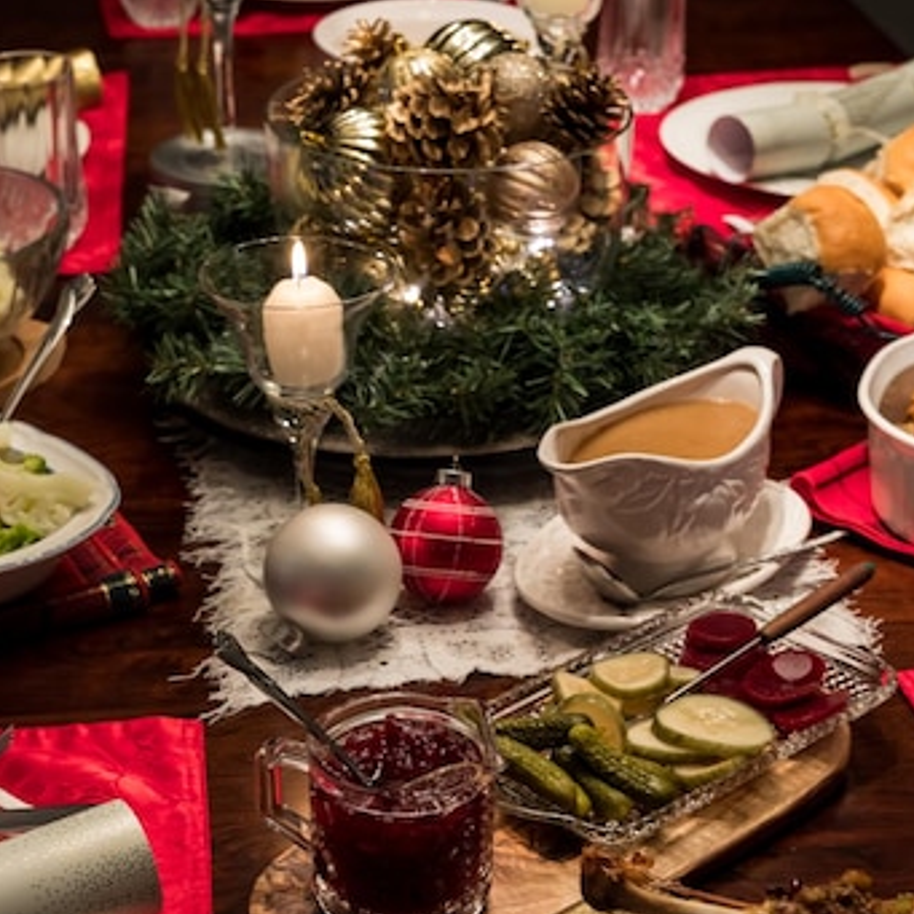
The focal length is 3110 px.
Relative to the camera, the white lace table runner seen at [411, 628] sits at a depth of 162 cm.
